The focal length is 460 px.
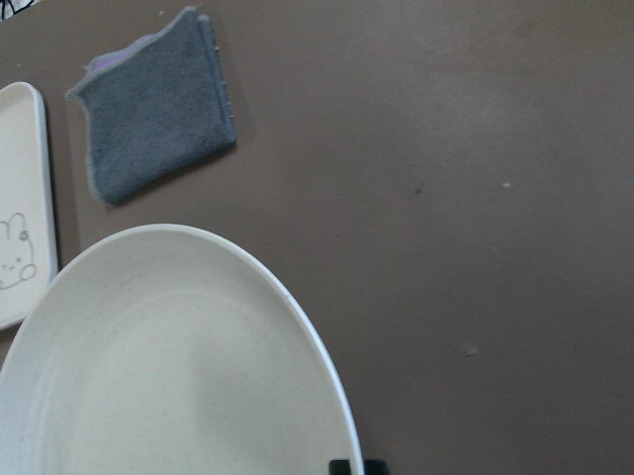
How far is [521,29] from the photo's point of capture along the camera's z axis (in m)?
0.265

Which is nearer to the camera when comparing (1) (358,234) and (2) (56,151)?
(1) (358,234)

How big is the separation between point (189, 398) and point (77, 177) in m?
0.250

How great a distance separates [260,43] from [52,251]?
0.757 ft

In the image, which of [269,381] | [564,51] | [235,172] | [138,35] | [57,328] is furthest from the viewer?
[138,35]

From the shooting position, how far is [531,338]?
9.04 inches

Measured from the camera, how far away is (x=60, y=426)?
0.767 ft

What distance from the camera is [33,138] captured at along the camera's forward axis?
408mm

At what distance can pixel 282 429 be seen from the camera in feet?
0.642

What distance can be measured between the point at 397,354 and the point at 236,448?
0.099 metres

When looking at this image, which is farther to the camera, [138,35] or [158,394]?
[138,35]

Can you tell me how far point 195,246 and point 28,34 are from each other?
0.391 metres

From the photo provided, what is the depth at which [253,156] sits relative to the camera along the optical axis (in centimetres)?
31.7

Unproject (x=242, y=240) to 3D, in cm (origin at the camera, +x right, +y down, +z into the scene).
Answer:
(-5.1, 0.3, 30.6)

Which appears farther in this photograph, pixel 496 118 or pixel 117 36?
pixel 117 36

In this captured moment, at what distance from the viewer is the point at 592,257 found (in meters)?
0.227

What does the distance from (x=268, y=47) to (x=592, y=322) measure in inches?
10.62

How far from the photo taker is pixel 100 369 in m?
0.232

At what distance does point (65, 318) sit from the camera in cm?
22.7

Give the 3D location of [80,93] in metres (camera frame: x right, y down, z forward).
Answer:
(-0.199, -0.119, 0.382)

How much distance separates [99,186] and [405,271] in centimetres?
23.9

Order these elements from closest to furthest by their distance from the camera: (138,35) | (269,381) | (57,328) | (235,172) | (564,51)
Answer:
(269,381), (57,328), (564,51), (235,172), (138,35)

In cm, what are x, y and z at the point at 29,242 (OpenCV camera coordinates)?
(-24.1, 0.6, 38.1)
